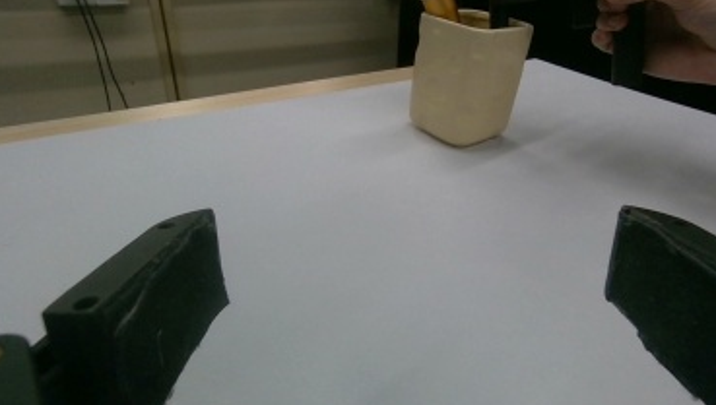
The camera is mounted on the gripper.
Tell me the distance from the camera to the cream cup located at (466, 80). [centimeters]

35.6

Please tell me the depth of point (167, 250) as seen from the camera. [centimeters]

7.4

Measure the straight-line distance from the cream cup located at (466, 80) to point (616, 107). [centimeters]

29.1

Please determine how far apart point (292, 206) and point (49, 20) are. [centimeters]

126.0

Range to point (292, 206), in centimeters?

30.3

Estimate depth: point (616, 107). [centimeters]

52.3

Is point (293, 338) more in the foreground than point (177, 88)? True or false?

true

